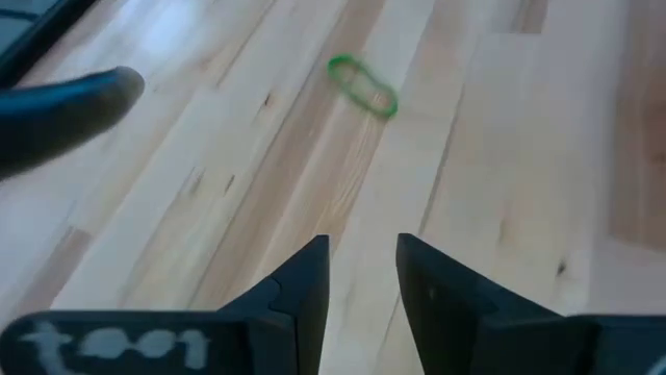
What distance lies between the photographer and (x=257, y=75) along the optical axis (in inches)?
11.51

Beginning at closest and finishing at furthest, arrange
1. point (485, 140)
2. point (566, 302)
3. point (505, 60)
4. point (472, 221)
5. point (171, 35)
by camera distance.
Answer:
point (566, 302) → point (472, 221) → point (485, 140) → point (505, 60) → point (171, 35)

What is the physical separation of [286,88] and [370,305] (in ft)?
0.606

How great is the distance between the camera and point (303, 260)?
84mm

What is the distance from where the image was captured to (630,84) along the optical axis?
0.218 meters

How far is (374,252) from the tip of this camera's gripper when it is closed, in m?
0.096

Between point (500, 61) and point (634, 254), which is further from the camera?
point (500, 61)

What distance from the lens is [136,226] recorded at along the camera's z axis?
0.805ft

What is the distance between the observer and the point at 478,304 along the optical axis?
0.205 ft

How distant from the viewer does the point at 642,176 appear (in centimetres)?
19.2

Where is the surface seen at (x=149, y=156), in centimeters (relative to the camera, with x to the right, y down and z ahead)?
(-15.2, -2.8, 27.4)

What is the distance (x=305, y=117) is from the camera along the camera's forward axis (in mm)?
261

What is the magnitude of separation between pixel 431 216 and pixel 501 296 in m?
0.142

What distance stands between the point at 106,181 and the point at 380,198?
0.221 meters

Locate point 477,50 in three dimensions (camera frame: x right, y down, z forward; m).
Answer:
(0.109, -0.108, 0.257)

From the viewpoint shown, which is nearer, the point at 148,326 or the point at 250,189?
the point at 148,326

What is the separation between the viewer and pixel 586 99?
220 mm

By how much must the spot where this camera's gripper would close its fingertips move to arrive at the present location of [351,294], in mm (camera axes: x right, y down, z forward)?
(-1, 40, 85)

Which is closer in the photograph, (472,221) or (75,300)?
(472,221)

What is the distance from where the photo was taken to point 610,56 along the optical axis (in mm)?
231

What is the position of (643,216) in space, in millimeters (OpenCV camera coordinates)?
(169, 14, 182)

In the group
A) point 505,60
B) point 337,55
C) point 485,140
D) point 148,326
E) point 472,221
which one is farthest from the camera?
point 337,55

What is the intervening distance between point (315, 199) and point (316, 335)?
153 mm

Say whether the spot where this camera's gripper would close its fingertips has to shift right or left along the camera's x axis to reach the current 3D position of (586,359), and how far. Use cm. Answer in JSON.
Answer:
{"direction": "right", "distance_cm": 1.9}

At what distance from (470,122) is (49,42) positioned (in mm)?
460

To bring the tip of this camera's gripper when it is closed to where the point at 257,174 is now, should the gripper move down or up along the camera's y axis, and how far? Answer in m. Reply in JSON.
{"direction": "up", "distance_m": 0.031}

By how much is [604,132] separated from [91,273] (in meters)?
0.353
